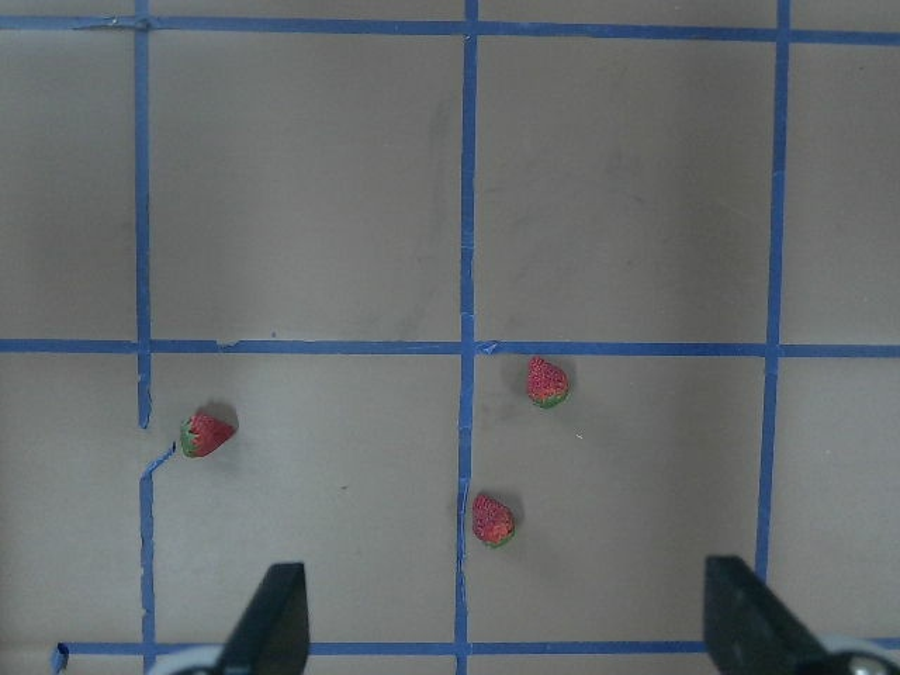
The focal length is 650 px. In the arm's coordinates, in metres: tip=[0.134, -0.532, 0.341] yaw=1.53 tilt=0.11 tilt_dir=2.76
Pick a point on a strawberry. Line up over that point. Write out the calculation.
Strawberry: pixel (549, 383)
Spot straight below the gripper: (457, 413)
Offset right in the picture ~ 0.067 m
Offset up in the picture ~ 0.025 m
Picture right, in the arm's axes = (cos(yaw), sin(yaw)) = (cos(1.53), sin(1.53)) = (0.041, 0.999)
Picture up, in the arm's axes = (-sin(yaw), cos(yaw)) = (-0.999, 0.041)
Move = offset right * picture right + offset up * picture up = 0.067 * (0.041, 0.999) + 0.025 * (-0.999, 0.041) = (-0.022, 0.068) m
Goal = tip + move = (0.134, -0.532) + (-0.022, 0.068) = (0.112, -0.464) m
Distance to move = sqrt((-0.022)**2 + 0.068**2) = 0.071 m
Lined up before the move (within 0.02 m)? 0.071 >= 0.02, so no
